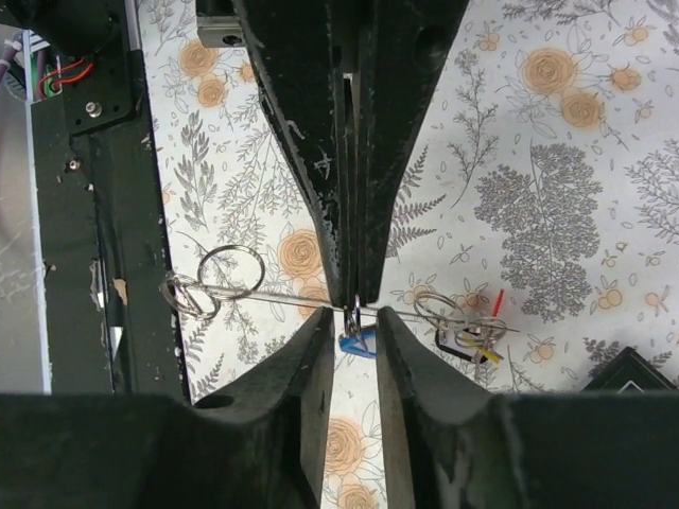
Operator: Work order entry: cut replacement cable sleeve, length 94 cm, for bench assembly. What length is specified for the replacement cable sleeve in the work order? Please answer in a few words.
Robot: 94 cm
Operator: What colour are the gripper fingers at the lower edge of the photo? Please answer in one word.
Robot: Black
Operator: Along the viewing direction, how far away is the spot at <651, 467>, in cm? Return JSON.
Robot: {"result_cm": 2.9}
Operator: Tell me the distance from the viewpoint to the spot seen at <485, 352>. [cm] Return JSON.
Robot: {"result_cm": 32.1}
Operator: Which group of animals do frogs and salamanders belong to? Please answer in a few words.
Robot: Amphibians
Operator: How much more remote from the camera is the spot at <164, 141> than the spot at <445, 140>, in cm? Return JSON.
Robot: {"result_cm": 6.0}
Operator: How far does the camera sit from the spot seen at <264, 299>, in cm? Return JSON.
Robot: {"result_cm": 36.7}
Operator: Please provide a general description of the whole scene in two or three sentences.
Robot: Dark mechanical jaws extend from the top and bottom of the view and meet around a thin metal piece with wire loops at its ends. Beneath them lies a pale surface printed with orange flowers and grey foliage, with a few small coloured items resting on it. Dark equipment with coloured wires is visible along the left side.
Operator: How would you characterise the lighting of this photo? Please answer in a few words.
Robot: Bright enough to see clearly
